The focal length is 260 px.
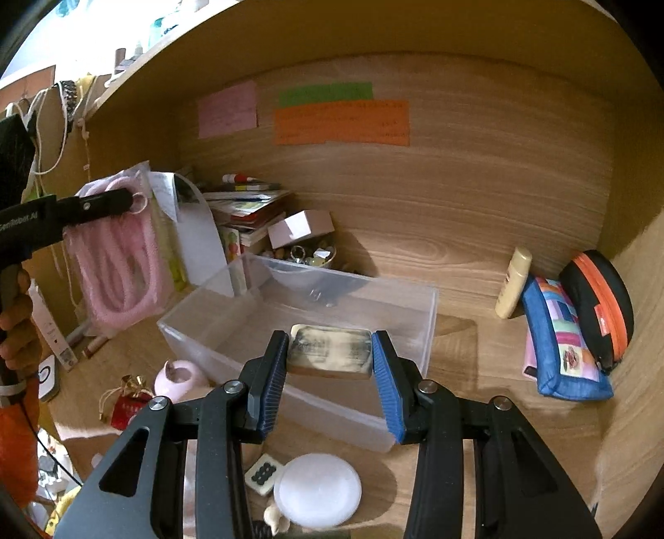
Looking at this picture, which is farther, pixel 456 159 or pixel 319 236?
pixel 319 236

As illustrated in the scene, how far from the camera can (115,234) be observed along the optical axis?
5.89 inches

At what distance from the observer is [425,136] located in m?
0.27

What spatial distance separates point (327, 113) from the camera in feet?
1.01

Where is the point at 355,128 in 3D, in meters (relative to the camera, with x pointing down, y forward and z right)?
(-0.200, 0.306, 0.038)

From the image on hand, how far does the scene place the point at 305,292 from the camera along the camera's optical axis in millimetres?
342

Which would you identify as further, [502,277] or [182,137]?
[182,137]

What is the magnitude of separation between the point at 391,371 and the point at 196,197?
326mm

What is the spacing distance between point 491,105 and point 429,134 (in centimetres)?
9.6

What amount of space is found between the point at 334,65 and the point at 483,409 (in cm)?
38.6

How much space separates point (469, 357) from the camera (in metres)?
0.26

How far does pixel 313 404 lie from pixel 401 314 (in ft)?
0.53

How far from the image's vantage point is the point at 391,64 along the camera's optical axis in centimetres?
23.6

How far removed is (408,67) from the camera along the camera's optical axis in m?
0.23

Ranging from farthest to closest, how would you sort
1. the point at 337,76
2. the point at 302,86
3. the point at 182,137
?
1. the point at 182,137
2. the point at 302,86
3. the point at 337,76

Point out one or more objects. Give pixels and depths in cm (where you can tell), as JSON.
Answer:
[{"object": "clear plastic bin", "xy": [411, 307]}, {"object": "blue pouch", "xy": [560, 344]}, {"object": "black-orange case", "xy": [599, 307]}, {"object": "bag", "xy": [120, 265], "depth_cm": 15.0}, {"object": "small white box", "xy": [301, 226], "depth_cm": 33.8}, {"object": "tile", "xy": [264, 473], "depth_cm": 15.6}]

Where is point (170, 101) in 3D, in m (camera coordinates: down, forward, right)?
(-0.357, 0.359, -0.321)

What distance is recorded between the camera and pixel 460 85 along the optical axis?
0.22 meters
